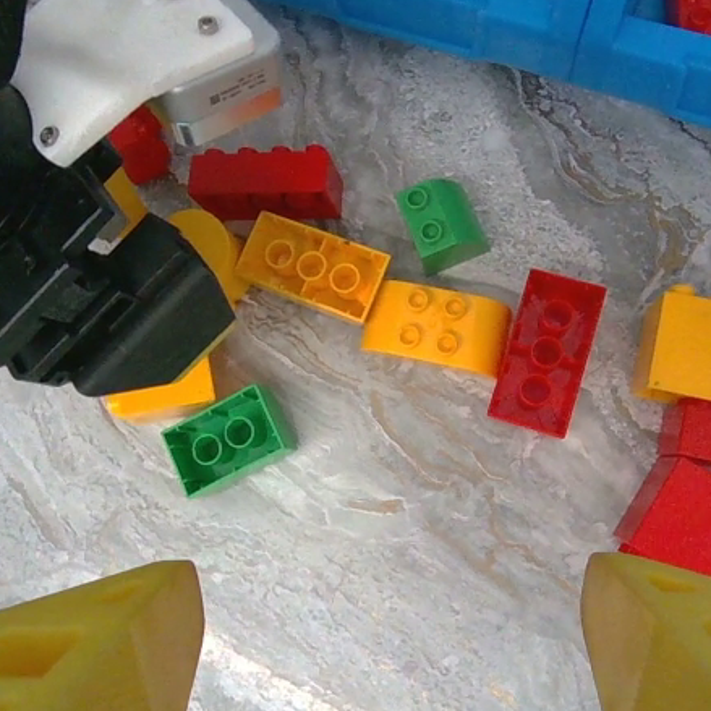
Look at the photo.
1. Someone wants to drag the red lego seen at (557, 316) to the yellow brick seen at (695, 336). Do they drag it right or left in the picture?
right
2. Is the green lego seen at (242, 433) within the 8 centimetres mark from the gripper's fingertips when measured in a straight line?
No
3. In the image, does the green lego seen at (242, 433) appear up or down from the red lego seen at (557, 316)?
down
